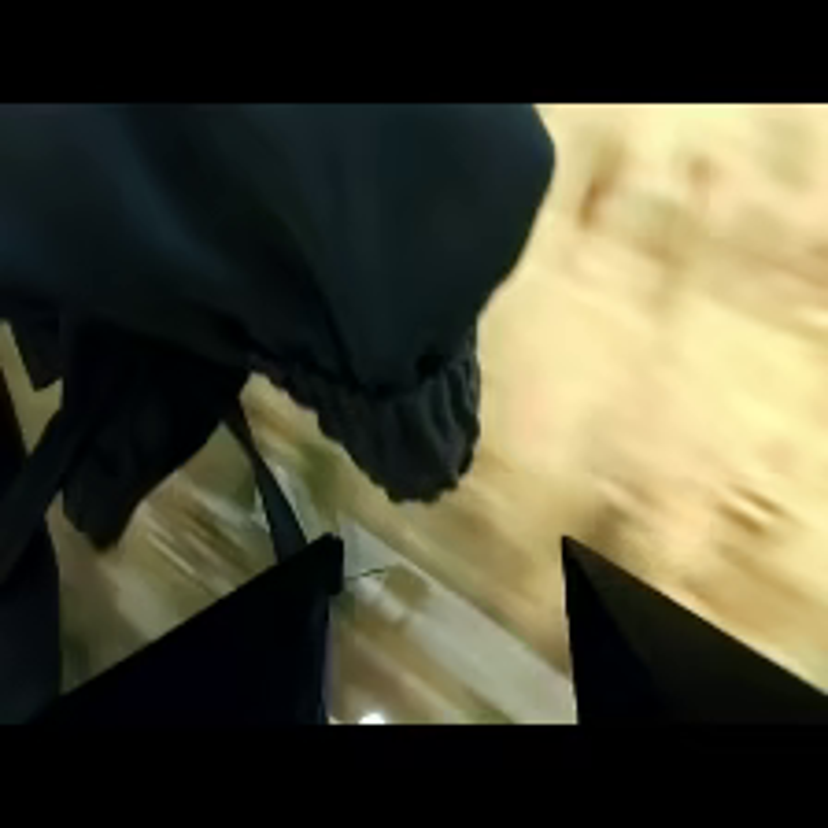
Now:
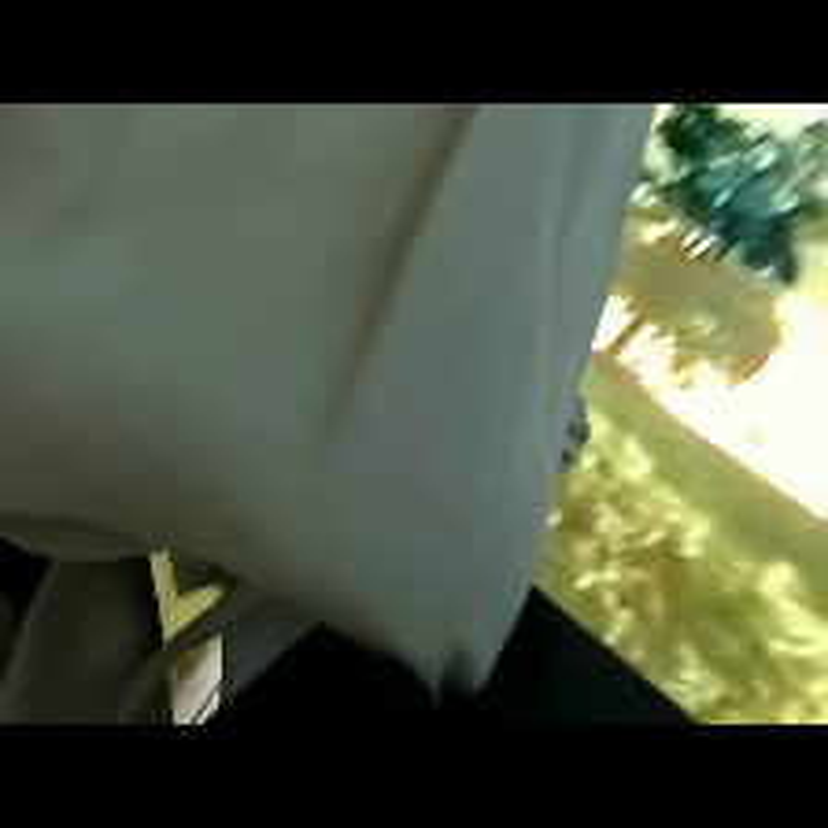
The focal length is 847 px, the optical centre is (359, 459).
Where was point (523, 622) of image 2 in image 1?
on the gripper
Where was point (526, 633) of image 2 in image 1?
on the gripper
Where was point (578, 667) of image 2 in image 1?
on the gripper
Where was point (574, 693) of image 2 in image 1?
on the gripper
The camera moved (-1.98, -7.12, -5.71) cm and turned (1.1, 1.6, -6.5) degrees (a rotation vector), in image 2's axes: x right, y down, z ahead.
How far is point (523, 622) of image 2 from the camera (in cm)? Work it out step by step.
Match in image 1: it moves with the camera, so can't triangulate
Estimated depth ≈ 12.3 cm
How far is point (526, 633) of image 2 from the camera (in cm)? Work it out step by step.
Match in image 1: it moves with the camera, so can't triangulate
Estimated depth ≈ 12.0 cm
